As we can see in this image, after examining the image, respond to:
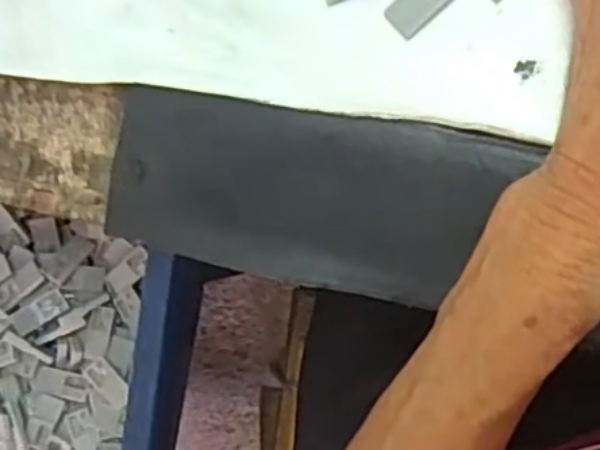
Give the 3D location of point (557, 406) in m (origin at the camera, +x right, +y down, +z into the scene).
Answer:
(0.174, 0.123, 0.514)

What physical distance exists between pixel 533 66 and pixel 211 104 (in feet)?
0.359

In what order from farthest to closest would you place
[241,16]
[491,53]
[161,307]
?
[161,307] > [241,16] > [491,53]

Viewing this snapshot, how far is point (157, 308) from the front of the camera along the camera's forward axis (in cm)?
40.1

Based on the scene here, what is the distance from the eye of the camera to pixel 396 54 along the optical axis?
10.24 inches

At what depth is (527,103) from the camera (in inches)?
9.73

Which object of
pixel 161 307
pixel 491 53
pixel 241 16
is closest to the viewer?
pixel 491 53

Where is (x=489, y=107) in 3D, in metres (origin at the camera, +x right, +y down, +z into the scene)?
(0.063, -0.039, 0.250)

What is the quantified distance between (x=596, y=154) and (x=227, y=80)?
13.2cm

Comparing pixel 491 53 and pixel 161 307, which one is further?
pixel 161 307

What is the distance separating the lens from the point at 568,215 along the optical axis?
0.197 metres

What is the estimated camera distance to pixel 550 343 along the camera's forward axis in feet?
0.659

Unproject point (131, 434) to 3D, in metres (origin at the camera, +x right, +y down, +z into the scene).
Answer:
(-0.080, 0.101, 0.401)

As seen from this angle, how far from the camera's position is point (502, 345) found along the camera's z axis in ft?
0.669

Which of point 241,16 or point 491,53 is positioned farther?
point 241,16

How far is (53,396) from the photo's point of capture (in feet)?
1.470

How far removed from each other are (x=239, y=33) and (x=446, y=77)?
2.98 inches

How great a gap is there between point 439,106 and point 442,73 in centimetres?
1.2

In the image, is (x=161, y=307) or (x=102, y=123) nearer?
(x=102, y=123)

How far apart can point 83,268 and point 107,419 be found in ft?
0.269

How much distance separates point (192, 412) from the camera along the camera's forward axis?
996mm

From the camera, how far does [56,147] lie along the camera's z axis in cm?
29.8

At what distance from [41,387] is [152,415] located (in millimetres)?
82
